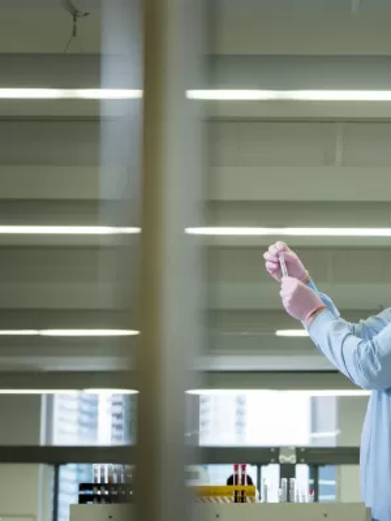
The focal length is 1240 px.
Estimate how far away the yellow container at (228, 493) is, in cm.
281.8
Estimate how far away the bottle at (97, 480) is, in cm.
285.9
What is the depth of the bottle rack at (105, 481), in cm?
286.9
